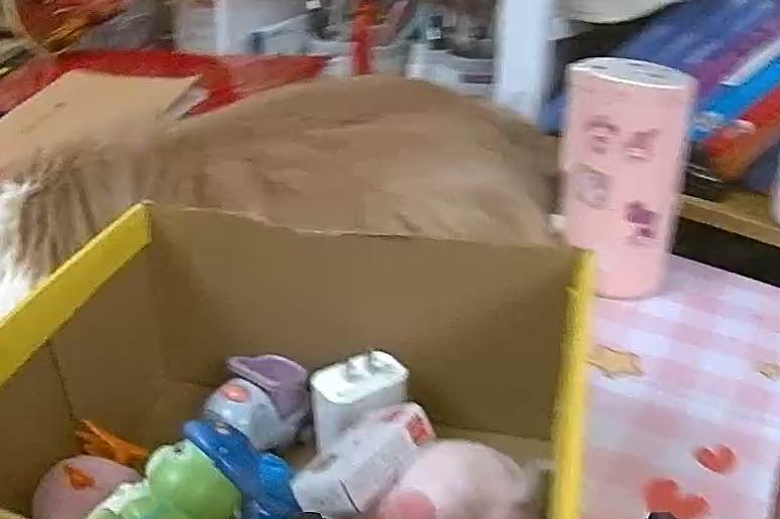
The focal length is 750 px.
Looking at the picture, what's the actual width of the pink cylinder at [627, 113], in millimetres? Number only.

85

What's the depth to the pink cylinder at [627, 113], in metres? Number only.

0.473

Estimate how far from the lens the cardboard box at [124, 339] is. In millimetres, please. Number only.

362

